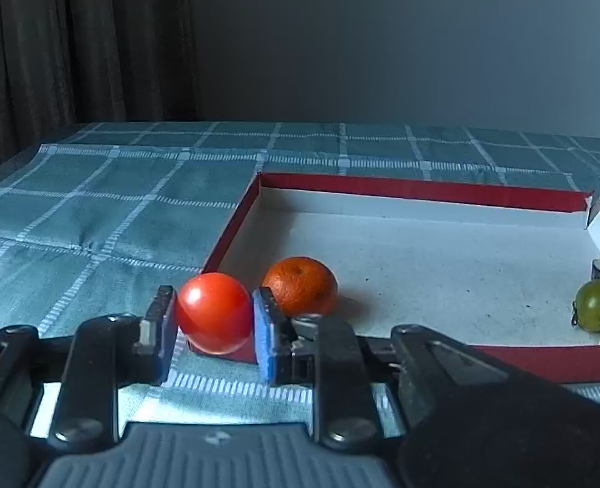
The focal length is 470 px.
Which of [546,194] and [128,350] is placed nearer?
[128,350]

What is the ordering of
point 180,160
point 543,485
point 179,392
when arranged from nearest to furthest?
point 543,485
point 179,392
point 180,160

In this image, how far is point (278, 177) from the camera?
39.4 centimetres

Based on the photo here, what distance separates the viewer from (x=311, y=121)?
1.251 metres

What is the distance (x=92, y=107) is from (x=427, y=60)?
810mm

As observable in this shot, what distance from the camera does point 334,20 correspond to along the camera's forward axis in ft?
3.582

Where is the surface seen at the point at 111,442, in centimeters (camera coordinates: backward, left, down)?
(-6.1, 2.7, 3.1)

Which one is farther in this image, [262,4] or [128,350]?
[262,4]

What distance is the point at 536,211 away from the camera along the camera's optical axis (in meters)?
0.375

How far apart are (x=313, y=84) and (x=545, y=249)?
96.3 cm

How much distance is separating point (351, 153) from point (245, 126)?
17.3 cm

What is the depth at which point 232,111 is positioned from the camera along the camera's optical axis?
1.308 m

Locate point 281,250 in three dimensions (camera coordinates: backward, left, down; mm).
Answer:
(-348, 14, 5)

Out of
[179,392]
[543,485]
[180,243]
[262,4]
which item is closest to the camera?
[543,485]

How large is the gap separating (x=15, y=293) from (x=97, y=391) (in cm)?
27.2

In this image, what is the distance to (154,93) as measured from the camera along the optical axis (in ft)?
3.701

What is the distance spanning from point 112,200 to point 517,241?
0.367 m

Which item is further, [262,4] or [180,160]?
[262,4]

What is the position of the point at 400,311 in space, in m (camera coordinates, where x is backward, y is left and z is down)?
(-0.292, -0.065, 0.044)

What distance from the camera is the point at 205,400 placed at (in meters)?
0.230

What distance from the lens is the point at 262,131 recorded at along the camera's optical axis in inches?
23.92

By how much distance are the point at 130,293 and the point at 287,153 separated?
268 mm

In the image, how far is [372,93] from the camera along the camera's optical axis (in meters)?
1.162
